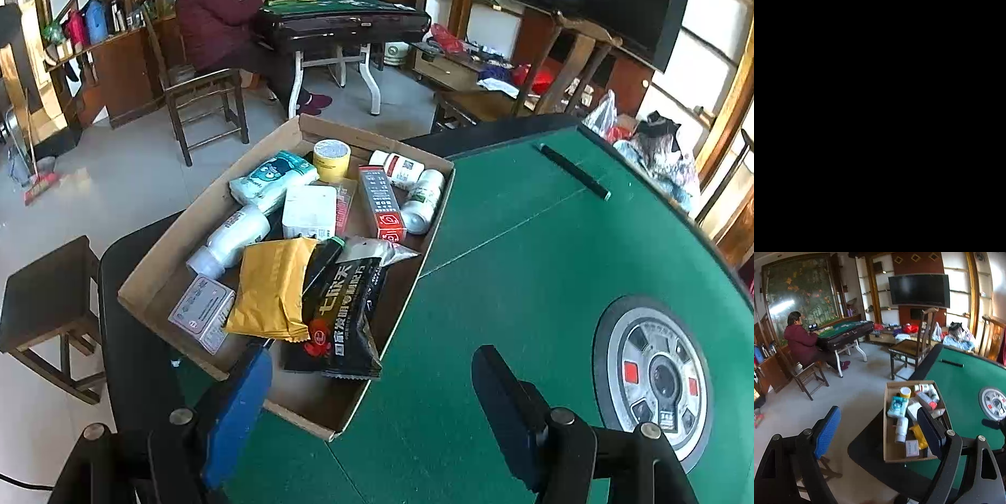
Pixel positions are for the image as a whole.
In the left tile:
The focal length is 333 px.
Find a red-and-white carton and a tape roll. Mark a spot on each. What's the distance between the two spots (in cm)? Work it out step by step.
Red-and-white carton: at (382, 210), depth ~ 30.6 cm
Tape roll: at (332, 158), depth ~ 33.4 cm
Gap in the image plane ~ 7.8 cm
Depth gap = 33.4 - 30.6 = 2.8 cm
Distance = sqrt(gap in the image plane**2 + depth gap**2) = sqrt(7.8**2 + 2.8**2) = 8.3 cm
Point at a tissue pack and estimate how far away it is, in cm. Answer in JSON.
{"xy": [273, 178], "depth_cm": 30.1}
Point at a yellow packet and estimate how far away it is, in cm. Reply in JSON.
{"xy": [273, 294], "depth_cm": 21.6}
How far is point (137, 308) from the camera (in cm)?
22.8
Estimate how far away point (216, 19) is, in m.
1.116
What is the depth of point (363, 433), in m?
0.216
